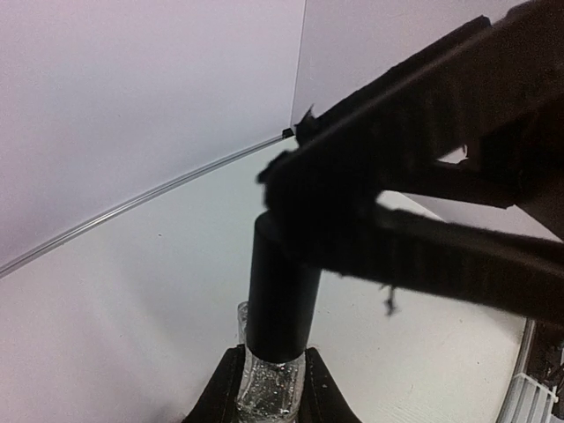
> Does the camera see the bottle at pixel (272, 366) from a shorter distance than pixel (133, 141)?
Yes
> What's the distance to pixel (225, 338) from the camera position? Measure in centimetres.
Pixel (225, 338) is at a depth of 36.6 cm.
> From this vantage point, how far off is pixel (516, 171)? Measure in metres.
Relative to the camera, pixel (516, 171) sits at a depth of 0.083 m.
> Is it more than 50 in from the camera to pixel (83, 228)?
No
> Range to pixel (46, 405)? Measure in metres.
From the viewpoint of this photo, pixel (46, 405) is 0.245 m away.
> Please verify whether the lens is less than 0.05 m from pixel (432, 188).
No
